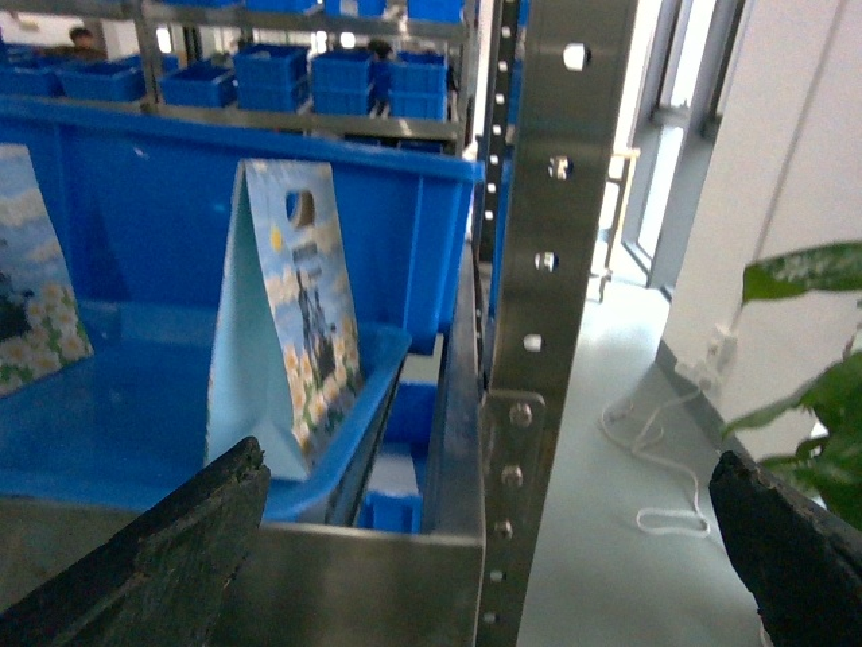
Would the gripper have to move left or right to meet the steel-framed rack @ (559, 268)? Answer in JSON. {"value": "right"}
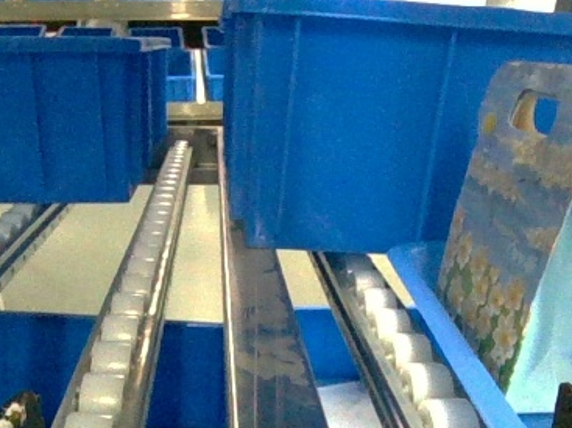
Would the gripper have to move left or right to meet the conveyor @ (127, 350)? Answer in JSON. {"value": "left"}
